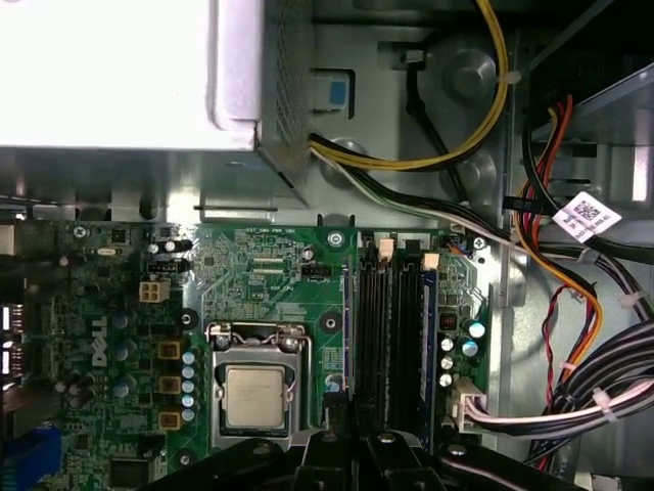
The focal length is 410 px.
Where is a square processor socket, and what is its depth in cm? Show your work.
Location: (255, 389)
Edges: (253, 366), (253, 428)
Size in pixels = 428 − 366 = 62 px
Actual size ≈ 3.2 cm
Distance = focal length × actual size / size in pixels = 410 × 3.2 / 62 = 21.2 cm
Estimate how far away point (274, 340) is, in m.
0.205
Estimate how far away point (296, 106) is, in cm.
13.0
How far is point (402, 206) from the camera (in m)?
0.204
